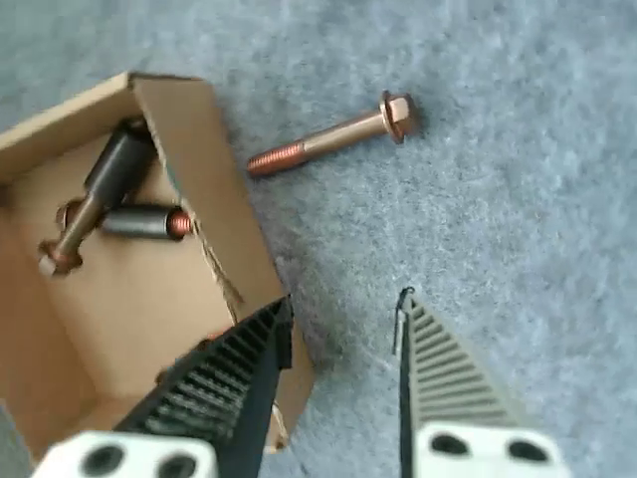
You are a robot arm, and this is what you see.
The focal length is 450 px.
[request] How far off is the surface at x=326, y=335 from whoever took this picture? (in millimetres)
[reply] Around 218 mm
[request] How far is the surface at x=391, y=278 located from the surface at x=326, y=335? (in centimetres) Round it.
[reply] Around 4 cm
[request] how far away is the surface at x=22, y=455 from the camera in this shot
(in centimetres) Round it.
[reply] Around 33 cm
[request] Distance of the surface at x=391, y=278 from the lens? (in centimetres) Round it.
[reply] Around 20 cm
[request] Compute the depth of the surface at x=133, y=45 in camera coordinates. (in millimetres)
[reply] Around 205 mm
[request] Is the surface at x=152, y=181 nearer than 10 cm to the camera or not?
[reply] Nope
